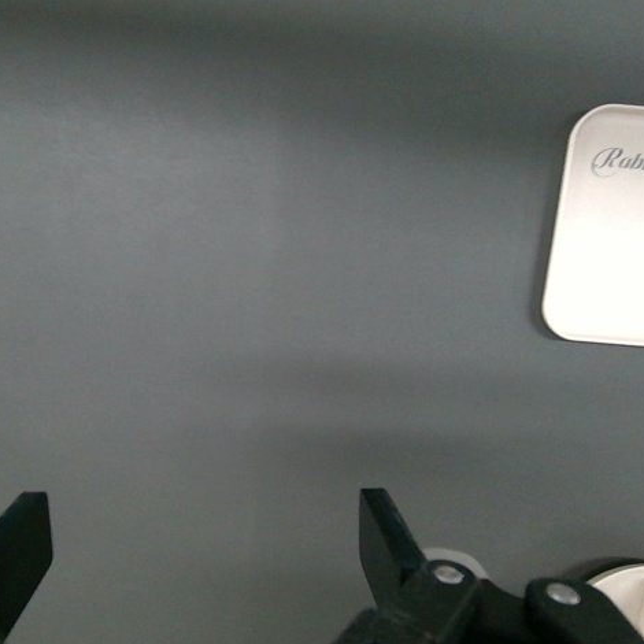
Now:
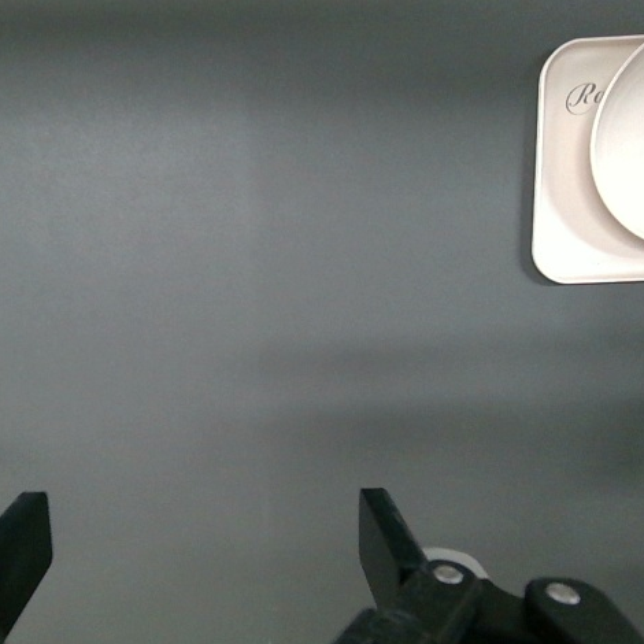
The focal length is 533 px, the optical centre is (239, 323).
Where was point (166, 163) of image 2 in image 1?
[193, 172]
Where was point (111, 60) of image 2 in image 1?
[151, 64]
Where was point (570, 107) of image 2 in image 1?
[596, 169]
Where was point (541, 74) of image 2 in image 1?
[572, 134]
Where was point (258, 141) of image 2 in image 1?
[287, 163]
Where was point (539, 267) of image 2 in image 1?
[547, 321]
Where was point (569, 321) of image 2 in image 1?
[569, 376]
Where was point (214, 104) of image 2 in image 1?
[248, 120]
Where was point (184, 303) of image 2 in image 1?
[193, 313]
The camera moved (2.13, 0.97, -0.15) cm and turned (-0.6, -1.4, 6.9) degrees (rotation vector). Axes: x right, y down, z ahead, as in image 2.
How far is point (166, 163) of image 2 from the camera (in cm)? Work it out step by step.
Match in image 1: (193, 172)
Lens distortion: small
With the camera's turn undone = (193, 172) rotated by (0.6, 1.4, -6.9) degrees = (188, 172)
Parallax in x = 188 - 166 = 22 px
Pixels from centre = 188 - 239 = -51 px
Depth = (focal length * move right - pixels from centre * move ahead) / parallax = (533 * 2.13 - (-51) * (-0.15)) / 22 = (1135.29 - 7.65) / 22 = 1127.64 / 22 = 51.3 cm
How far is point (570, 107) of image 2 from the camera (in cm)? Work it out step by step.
Match in image 1: (596, 169)
Lens distortion: small
With the camera's turn undone = (596, 169) rotated by (0.6, 1.4, -6.9) degrees = (594, 117)
Parallax in x = 594 - 570 = 24 px
Pixels from centre = 594 - 239 = 355 px
Depth = (focal length * move right - pixels from centre * move ahead) / parallax = (533 * 2.13 - 355 * (-0.15)) / 24 = (1135.29 - (-53.25)) / 24 = 1188.54 / 24 = 49.5 cm
